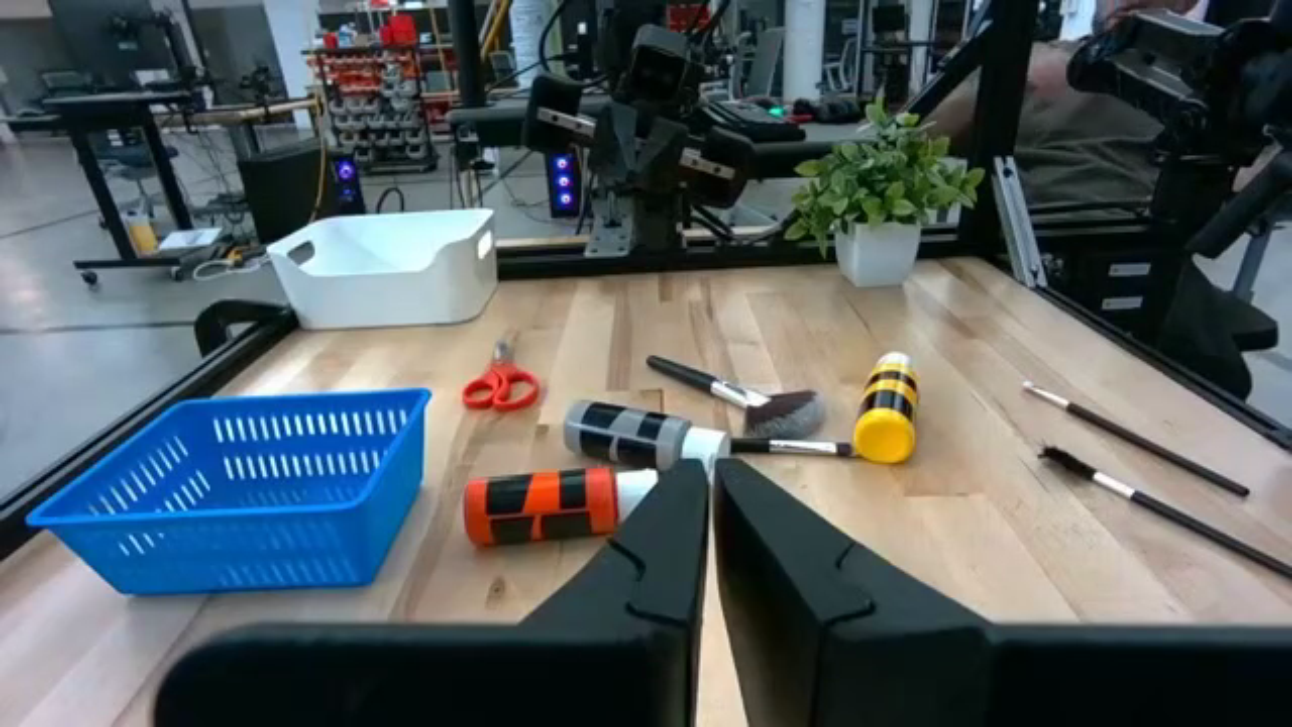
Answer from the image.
Q: Pulling the green plant at (885, 180) toward the side edge of the photo it's farthest from: right or left?
A: left
Q: If the arm drove the camera straight at either of the bottle at (885, 417) or the green plant at (885, 180) at the same speed, which would leave more time to stop before impact?
A: the green plant
Q: If a fog effect that thickens with distance were added to this image, which of the bottle at (885, 417) or the green plant at (885, 180) would stay more clearly visible?
A: the bottle
